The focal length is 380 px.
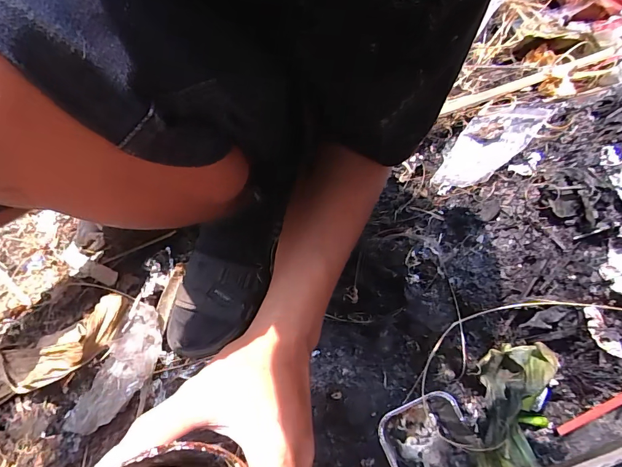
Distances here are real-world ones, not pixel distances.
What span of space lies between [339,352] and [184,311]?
0.219 metres

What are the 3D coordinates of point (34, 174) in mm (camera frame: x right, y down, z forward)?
(-121, -26, 168)

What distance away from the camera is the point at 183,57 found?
18.5 centimetres

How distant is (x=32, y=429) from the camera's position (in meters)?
0.491

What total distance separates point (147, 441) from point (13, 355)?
0.425 metres

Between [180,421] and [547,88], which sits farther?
[547,88]

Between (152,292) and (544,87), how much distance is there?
22.76 inches

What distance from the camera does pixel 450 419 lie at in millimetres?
339

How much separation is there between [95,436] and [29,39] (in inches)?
19.55

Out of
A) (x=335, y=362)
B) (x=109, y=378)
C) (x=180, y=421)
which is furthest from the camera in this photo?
(x=109, y=378)

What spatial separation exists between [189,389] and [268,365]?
51 mm

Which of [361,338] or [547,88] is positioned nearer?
[361,338]

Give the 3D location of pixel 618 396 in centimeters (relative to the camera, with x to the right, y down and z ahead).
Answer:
(25.6, 13.6, 31.7)

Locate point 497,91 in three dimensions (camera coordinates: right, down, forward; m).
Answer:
(0.238, -0.180, 0.490)

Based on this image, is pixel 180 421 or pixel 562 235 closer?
pixel 180 421

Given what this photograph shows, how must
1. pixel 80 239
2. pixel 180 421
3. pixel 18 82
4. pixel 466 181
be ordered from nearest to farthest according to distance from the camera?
pixel 18 82 < pixel 180 421 < pixel 466 181 < pixel 80 239

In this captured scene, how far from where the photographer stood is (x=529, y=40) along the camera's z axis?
0.562 metres

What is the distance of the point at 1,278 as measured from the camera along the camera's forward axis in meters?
0.669

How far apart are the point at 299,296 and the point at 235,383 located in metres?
0.079

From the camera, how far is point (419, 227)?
0.441 metres

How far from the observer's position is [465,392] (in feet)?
1.243

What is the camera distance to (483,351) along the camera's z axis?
376 mm

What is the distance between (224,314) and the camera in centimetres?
49.4
